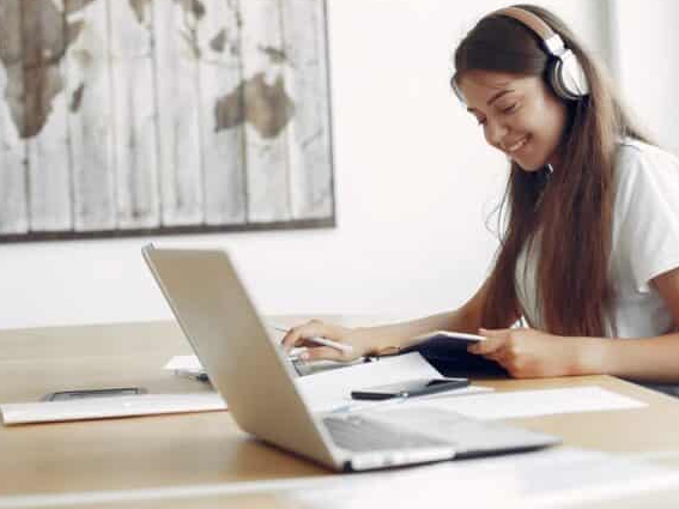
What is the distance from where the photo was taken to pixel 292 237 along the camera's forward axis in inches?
162

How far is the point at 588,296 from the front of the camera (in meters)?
1.84

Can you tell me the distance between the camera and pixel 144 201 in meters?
4.04

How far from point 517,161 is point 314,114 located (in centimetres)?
206

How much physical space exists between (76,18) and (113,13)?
11 centimetres

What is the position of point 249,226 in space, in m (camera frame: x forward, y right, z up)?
(4.08, -0.28, 0.09)

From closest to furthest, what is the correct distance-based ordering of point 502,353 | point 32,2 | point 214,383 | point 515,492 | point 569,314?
point 515,492, point 214,383, point 502,353, point 569,314, point 32,2

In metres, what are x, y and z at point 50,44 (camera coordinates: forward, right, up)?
(4.01, -0.87, 0.63)

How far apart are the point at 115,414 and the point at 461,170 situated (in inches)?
111

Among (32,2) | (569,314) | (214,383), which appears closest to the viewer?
(214,383)

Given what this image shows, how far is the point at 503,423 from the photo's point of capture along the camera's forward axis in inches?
44.4

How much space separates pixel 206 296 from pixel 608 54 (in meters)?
3.28

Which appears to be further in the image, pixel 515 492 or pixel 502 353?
pixel 502 353

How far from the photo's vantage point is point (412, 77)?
4.16 metres

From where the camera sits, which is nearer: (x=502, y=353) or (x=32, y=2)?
(x=502, y=353)

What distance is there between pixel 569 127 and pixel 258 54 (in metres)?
2.18

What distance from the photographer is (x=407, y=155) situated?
4167 millimetres

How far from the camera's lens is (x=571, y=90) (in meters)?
1.96

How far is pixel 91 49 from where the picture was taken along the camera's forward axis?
4.02m

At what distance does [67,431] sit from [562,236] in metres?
0.80

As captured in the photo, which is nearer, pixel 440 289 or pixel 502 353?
pixel 502 353

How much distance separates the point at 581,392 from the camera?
141cm

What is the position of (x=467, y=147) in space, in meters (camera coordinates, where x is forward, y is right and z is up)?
(4.18, 0.41, 0.34)
